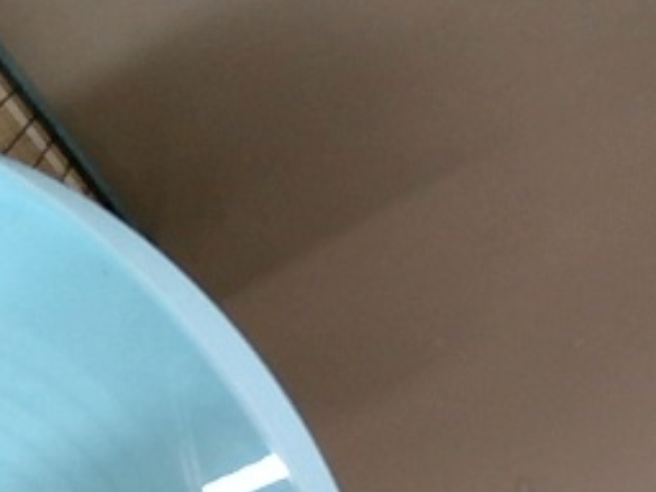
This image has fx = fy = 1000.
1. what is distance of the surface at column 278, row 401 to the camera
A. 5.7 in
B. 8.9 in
A
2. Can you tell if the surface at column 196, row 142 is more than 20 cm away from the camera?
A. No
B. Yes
B
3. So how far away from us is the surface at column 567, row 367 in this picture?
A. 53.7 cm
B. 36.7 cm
A
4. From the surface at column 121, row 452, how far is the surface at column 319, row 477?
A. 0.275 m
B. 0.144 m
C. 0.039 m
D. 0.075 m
C
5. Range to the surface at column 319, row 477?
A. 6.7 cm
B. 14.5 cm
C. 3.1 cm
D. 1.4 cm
B
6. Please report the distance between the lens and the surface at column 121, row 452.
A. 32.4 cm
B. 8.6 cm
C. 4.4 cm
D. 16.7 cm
D
